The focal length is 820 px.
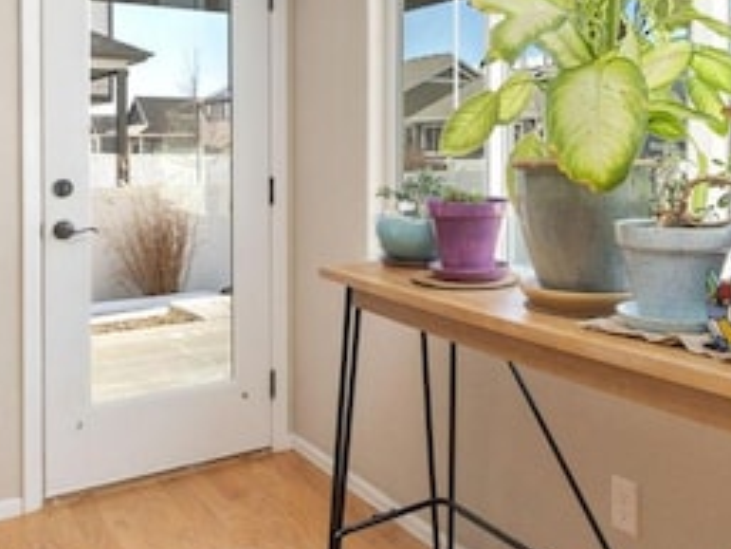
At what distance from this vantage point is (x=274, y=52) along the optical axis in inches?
121

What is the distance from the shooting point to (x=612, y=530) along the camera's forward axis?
184 cm

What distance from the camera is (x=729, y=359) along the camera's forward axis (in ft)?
3.47

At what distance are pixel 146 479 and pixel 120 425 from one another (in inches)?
8.6

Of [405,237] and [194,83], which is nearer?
[405,237]

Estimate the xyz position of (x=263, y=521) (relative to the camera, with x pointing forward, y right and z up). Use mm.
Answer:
(2725, -298, -755)

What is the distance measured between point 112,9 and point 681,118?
2.17 meters

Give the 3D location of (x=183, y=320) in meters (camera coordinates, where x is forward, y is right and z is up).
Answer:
(3.09, -0.63, -0.15)

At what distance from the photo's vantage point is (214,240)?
3.10 metres

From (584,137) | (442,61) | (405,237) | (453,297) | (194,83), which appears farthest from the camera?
(194,83)

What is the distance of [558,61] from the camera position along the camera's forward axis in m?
1.37

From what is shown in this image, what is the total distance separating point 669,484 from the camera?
1.68 metres

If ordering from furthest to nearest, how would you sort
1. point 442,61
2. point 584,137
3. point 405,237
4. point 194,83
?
1. point 194,83
2. point 442,61
3. point 405,237
4. point 584,137

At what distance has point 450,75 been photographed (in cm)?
241

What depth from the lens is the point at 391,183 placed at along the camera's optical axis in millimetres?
2668

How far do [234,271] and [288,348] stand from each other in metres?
0.38

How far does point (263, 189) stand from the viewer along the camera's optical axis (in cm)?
314

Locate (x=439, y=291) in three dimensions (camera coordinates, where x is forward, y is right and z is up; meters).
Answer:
(1.71, 0.16, -0.03)

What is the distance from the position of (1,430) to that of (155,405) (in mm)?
474

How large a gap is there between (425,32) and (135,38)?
106 centimetres

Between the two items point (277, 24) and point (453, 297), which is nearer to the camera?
point (453, 297)

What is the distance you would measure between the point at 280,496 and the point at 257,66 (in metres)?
1.52

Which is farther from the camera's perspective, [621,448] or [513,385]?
[513,385]
